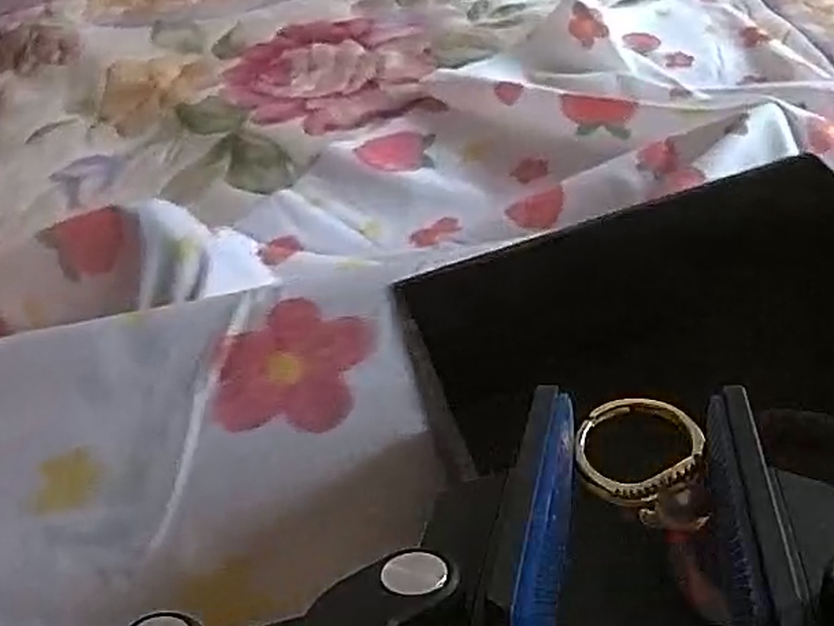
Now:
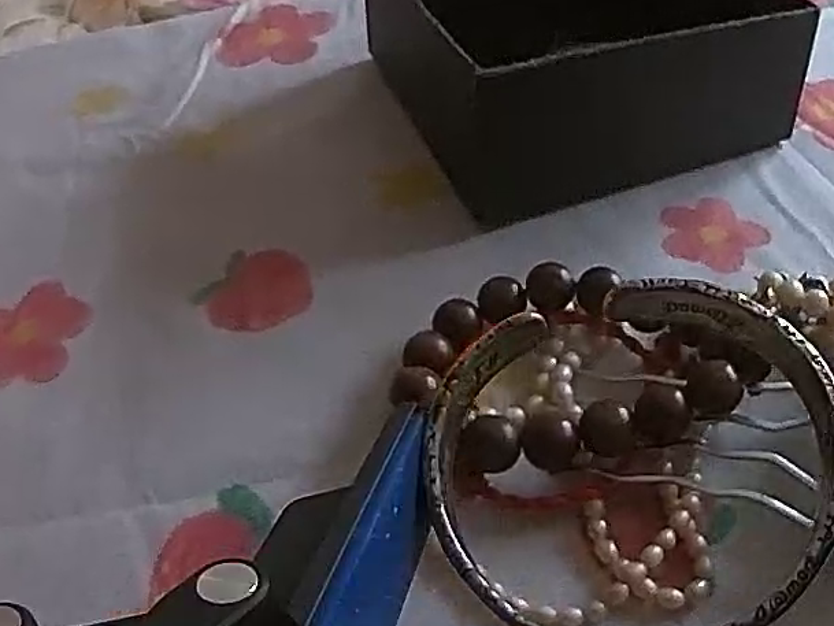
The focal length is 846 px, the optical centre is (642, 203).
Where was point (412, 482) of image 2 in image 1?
on the gripper
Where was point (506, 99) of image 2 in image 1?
out of view
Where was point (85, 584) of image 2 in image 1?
out of view
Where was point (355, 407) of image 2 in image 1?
out of view
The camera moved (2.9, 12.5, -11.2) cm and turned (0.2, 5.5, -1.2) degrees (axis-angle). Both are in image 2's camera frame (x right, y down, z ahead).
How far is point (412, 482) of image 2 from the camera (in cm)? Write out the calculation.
In image 1: it moves with the camera, so can't triangulate
Estimated depth ≈ 10.4 cm
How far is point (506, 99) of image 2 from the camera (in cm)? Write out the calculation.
In image 1: out of view, so can't triangulate
Estimated depth ≈ 23.3 cm
